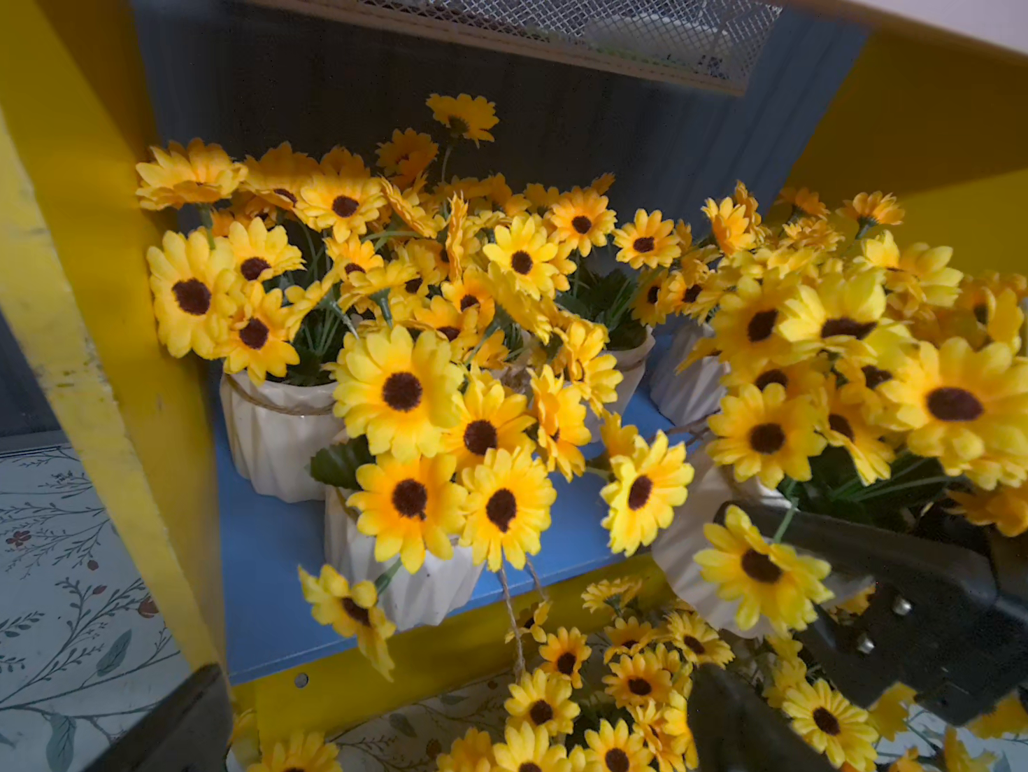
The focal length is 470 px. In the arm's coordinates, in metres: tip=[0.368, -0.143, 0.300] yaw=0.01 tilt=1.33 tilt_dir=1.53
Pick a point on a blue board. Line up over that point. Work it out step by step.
Blue board: at (279, 553)
Where the gripper would land: below the picture
Offset right in the picture ≈ -0.075 m
Offset up in the picture ≈ 0.111 m
Picture right, in the arm's axes = (cos(yaw), sin(yaw)) = (cos(0.01), sin(0.01)) = (1.000, 0.010)
Picture up, in the arm's axes = (-sin(yaw), cos(yaw)) = (-0.010, 1.000)
Move = offset right × picture right + offset up × picture up = -0.075 × (1.000, 0.010) + 0.111 × (-0.010, 1.000) = (-0.076, 0.110) m
Target = tip + move = (0.368, -0.143) + (-0.076, 0.110) = (0.292, -0.033) m
Length of the move = √((-0.076)² + 0.110²) = 0.134 m
Lined up to begin with (within 0.02 m)? 0.134 ≥ 0.02, so no
